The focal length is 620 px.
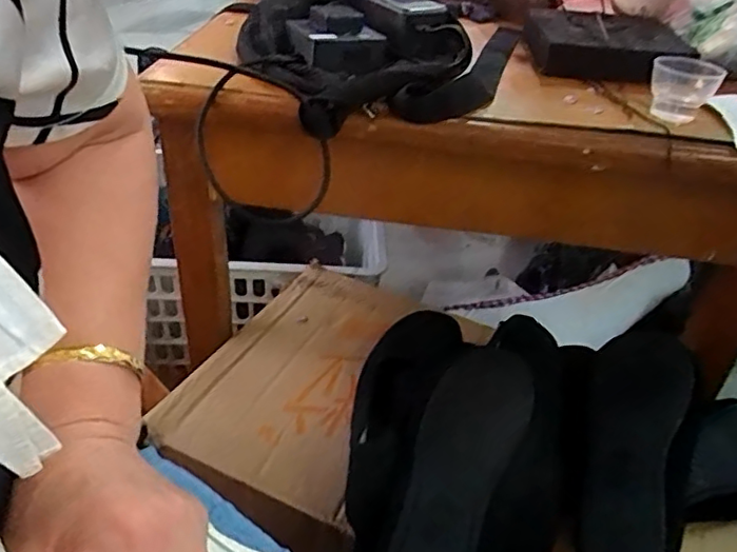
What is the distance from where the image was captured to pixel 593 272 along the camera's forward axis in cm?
107.8

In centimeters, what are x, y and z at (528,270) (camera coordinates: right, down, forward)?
(30.6, -1.1, 117.6)

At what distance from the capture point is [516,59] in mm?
683

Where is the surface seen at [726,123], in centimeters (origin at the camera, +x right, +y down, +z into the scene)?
(31.6, -13.4, 54.4)

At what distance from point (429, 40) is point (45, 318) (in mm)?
481

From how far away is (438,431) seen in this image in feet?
1.636

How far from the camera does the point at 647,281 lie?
3.431 feet

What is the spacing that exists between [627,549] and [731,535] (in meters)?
0.144

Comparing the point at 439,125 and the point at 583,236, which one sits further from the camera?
the point at 583,236

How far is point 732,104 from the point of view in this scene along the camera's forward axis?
1.870 ft

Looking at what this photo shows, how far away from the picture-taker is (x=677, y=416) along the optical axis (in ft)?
1.674

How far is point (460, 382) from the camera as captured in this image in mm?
536

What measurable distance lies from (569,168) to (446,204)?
0.117 meters

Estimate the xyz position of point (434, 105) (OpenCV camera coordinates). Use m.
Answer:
(0.054, -0.139, 0.502)

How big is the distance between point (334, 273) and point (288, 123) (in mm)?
314

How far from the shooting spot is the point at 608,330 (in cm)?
104.4

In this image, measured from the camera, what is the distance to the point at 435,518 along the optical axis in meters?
0.453

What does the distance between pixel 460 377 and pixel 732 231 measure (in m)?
0.275

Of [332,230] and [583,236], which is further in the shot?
[332,230]

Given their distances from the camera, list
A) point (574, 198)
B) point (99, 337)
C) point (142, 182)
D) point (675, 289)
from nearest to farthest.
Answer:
1. point (99, 337)
2. point (142, 182)
3. point (574, 198)
4. point (675, 289)

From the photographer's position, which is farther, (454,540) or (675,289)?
(675,289)

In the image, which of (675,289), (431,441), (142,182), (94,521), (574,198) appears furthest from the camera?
(675,289)

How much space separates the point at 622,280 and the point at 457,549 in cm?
74.8
